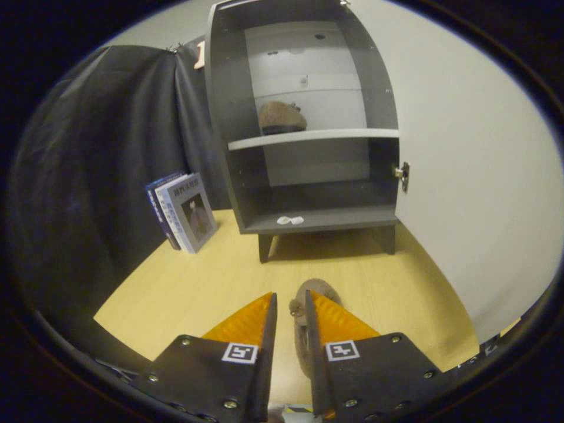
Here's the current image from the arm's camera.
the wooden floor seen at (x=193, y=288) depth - 41.6 centimeters
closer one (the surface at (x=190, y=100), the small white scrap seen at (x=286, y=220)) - The small white scrap seen at (x=286, y=220)
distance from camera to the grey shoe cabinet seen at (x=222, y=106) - 31.9 centimeters
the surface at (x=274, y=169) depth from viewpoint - 64.1 centimeters
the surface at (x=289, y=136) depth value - 31.2 centimeters
